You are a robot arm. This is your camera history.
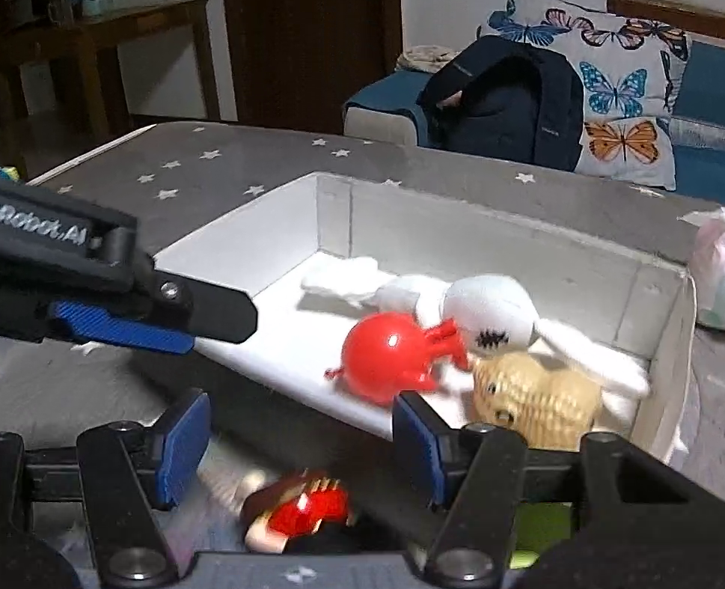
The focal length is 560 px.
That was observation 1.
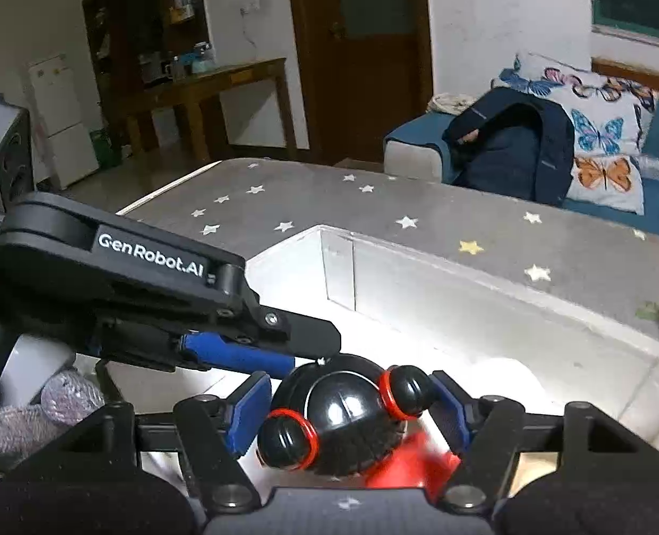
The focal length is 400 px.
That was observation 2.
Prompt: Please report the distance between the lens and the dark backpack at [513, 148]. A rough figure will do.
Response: About 107 centimetres from the camera.

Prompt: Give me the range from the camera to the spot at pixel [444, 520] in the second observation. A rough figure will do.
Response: Roughly 5 centimetres.

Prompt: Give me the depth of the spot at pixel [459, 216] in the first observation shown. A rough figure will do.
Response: I'd say 36 centimetres.

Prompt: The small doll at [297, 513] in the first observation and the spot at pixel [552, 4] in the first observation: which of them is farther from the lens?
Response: It's the spot at pixel [552, 4] in the first observation.

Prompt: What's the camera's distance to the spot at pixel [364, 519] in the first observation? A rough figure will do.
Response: 24 centimetres.

